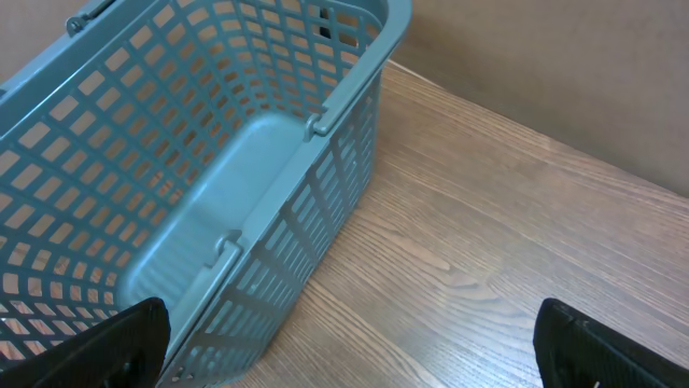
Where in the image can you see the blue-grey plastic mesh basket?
(216, 141)

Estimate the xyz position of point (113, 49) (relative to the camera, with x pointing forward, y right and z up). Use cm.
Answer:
(36.2, -24.3, 15.2)

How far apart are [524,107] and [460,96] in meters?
0.10

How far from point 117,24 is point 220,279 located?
319 millimetres

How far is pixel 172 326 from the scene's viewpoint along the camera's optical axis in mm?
187

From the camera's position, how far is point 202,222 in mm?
512

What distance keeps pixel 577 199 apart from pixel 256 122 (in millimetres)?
492

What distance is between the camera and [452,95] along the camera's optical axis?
23.13 inches

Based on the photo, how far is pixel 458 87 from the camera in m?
0.59

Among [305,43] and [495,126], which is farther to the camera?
[495,126]

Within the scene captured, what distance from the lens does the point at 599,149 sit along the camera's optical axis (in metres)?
0.50

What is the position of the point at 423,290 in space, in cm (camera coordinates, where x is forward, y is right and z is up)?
(45.0, 10.0, -12.3)

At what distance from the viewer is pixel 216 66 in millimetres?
473

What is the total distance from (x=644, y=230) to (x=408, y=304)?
1.057ft

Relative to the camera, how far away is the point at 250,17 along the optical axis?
0.43 metres

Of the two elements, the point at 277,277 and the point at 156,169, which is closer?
the point at 277,277

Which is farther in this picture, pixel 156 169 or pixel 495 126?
pixel 495 126

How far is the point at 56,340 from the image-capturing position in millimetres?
308
